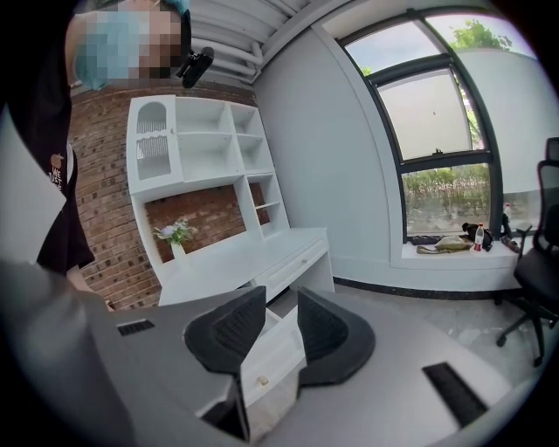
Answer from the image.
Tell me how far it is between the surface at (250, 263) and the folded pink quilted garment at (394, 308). Folded pink quilted garment not visible
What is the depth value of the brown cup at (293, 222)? Not found
Find a small plant. Give the pixel, then the depth in centimeters. (175, 231), 67.7 cm
